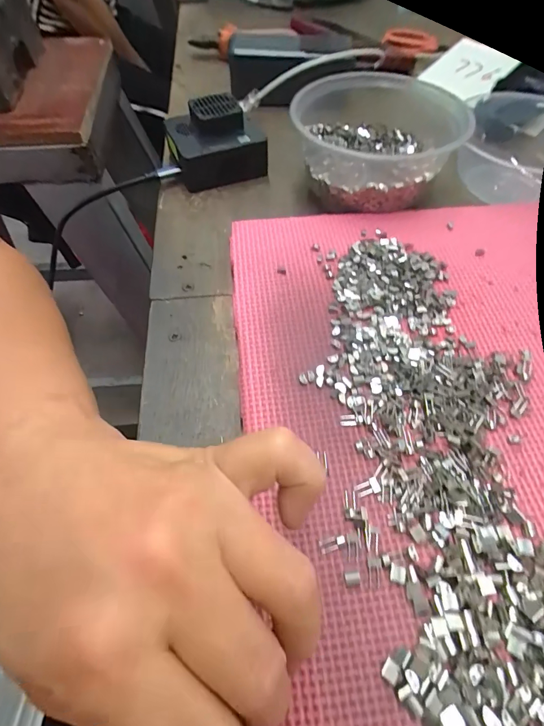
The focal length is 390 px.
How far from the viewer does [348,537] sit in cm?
18.0

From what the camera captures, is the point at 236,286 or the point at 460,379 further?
the point at 236,286

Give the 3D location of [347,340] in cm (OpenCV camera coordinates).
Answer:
(4.6, -1.4, 24.1)

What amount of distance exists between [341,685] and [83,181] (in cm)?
59.9

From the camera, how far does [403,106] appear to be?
357mm

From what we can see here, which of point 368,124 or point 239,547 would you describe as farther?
point 368,124

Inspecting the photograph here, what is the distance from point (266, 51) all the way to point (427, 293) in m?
0.366

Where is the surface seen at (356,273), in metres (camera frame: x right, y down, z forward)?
(0.058, -0.062, 0.271)

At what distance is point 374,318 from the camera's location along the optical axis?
250 mm

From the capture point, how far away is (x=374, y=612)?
167 millimetres

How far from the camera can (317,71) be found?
1.175 ft

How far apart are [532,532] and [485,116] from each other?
403 mm

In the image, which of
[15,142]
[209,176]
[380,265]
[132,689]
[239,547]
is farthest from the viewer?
[15,142]

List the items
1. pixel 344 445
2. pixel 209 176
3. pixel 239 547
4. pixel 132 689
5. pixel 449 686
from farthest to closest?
pixel 209 176 → pixel 344 445 → pixel 449 686 → pixel 239 547 → pixel 132 689

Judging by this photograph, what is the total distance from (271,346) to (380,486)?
0.101 m

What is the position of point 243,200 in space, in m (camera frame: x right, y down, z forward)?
(-0.026, -0.147, 0.354)

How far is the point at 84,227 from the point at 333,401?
1.694ft

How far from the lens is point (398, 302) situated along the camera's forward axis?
25.4 centimetres

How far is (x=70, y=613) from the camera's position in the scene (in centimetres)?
9.2

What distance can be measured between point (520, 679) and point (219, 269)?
278mm

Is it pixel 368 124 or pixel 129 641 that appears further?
pixel 368 124

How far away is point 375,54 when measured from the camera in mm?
394

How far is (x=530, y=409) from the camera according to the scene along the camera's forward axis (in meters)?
0.219
